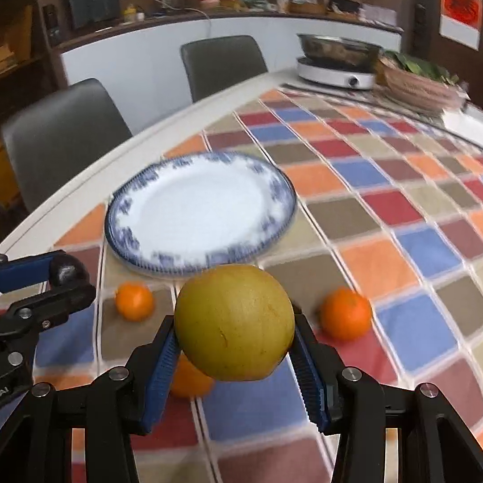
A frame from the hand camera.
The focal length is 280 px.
### If the left and right halves of the photo were swapped, would the plum end up in the left half?
no

### To centre the plum in the shot, which way should the camera pan, right or left?
left

